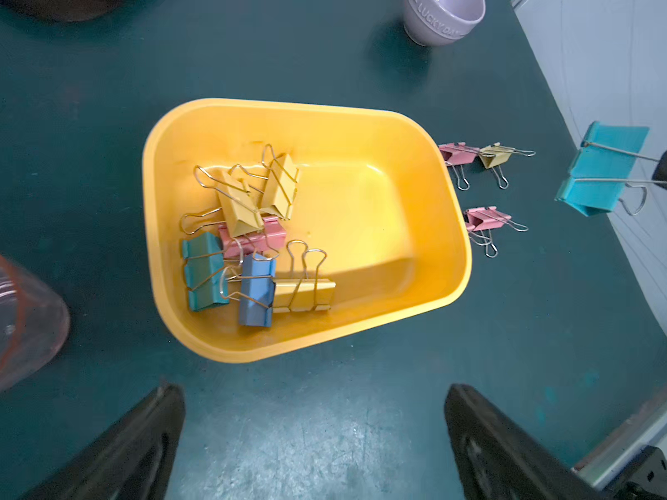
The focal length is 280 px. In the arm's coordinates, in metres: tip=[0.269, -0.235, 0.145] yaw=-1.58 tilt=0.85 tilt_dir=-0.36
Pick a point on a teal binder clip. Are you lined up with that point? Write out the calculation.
Teal binder clip: at (601, 168)
Spot straight below the gripper: (250, 367)
Error right in the image ≈ 0.178 m
Error up in the image ≈ 0.109 m
Image right, in the arm's axes = (cos(yaw), sin(yaw)) = (cos(-1.58), sin(-1.58)) = (-0.009, -1.000)
Image up, in the arm's axes = (-sin(yaw), cos(yaw)) = (1.000, -0.009)
Move = error right × image right + error up × image up = 0.178 × (-0.009, -1.000) + 0.109 × (1.000, -0.009) = (0.107, -0.179) m
Target = tip + move = (0.269, -0.235) + (0.107, -0.179) = (0.376, -0.414) m
Distance to move = √(0.107² + (-0.179)²) = 0.209 m
Lined up (within 0.02 m)? 0.209 ≥ 0.02, so no
